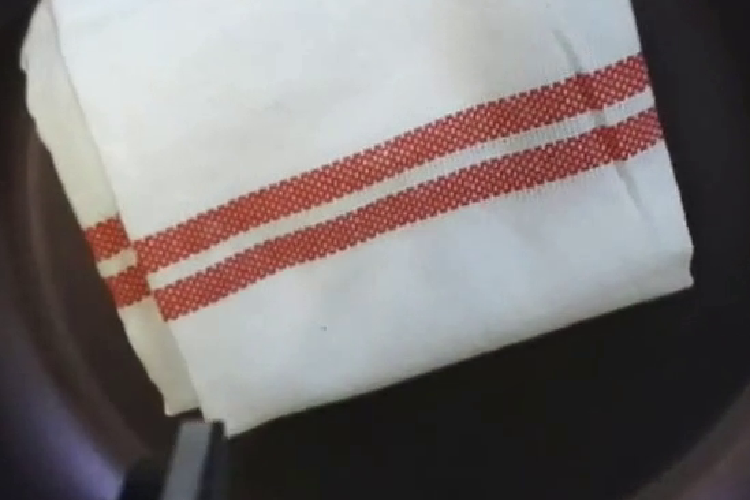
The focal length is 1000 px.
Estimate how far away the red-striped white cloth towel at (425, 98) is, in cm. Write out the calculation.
Physical span ≈ 15.1 cm
Edges: (76, 212), (635, 31)
Apparent span = √((635 - 76)² + (212 - 31)²) = 588 px
Distance from the camera = focal length · physical span / apparent span = 1000 · 15.1 / 588 = 25.7 cm
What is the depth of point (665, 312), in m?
0.30
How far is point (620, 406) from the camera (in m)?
0.30
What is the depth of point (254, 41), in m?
0.26
